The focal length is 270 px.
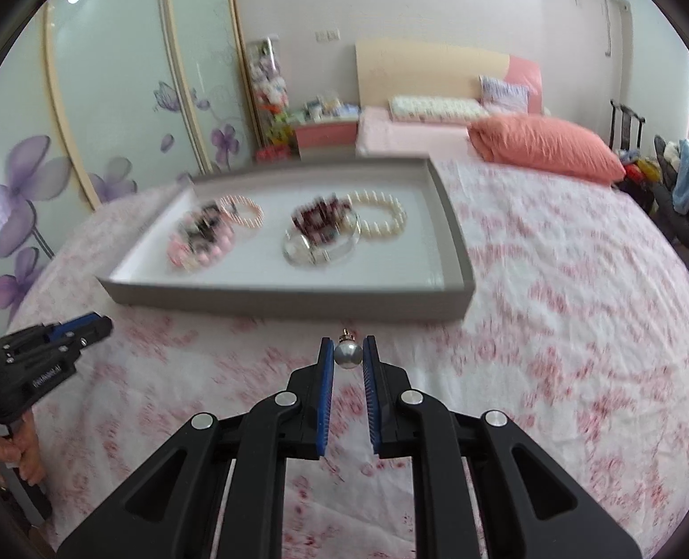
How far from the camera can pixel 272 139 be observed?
6.222ft

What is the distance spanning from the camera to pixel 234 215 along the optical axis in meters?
0.28

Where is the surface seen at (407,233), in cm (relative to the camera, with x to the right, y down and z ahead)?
(5.5, -4.0, 23.4)

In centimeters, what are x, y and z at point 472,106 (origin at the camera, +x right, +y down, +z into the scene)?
(86.1, -116.5, 143.1)

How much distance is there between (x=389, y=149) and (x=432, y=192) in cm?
105.2

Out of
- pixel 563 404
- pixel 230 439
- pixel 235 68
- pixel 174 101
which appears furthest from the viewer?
pixel 235 68

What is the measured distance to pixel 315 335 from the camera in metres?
0.17

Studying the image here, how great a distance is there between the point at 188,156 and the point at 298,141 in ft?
2.66

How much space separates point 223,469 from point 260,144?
245.9cm

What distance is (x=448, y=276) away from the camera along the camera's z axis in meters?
0.19

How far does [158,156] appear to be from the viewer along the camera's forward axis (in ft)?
3.40

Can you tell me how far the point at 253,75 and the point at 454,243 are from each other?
2.12 meters

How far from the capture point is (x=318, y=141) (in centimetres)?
176.1

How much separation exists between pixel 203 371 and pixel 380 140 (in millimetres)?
1377

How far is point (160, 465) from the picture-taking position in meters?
0.04

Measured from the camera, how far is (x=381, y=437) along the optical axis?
2.45 inches

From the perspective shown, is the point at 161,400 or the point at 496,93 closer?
the point at 161,400

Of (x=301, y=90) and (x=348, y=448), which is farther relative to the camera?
(x=301, y=90)

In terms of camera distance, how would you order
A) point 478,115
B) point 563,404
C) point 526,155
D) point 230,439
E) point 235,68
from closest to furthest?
point 230,439
point 563,404
point 526,155
point 478,115
point 235,68

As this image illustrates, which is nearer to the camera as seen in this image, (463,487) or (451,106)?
(463,487)

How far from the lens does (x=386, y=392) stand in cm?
7.8

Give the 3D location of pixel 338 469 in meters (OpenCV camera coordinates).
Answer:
(-0.004, 0.096, 0.114)

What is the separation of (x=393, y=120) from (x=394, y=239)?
1593mm
